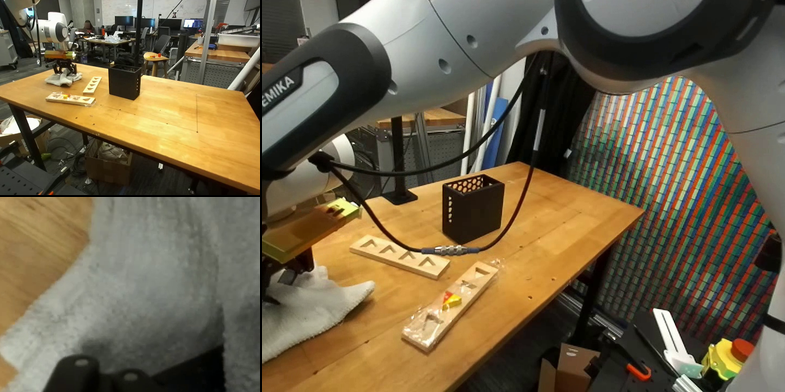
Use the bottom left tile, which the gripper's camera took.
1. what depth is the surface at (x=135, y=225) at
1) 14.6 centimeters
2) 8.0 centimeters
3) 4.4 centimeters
1
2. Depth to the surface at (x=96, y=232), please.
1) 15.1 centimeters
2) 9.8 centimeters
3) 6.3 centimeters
1
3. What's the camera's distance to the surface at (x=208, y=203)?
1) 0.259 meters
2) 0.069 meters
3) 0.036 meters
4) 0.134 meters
4
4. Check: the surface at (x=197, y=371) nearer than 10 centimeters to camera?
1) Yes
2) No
2
